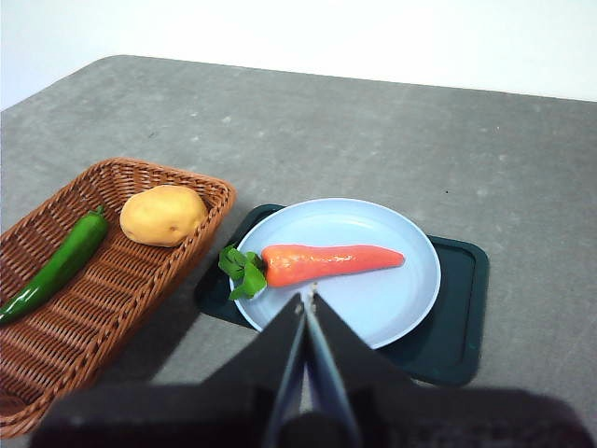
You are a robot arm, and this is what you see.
I need to know: is the carrot at [326, 262] over 20 inches from the camera?
no
Depth to the point at [509, 425], please.
roughly 2 inches
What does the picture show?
A gripper is above a grey surface with a carrot on a pale plate on a dark tray, beside a brown woven basket holding a green pepper and a yellowish potato-like item.
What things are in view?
Basket, green pepper, potato-like item, carrot, plate, dark tray, gripper
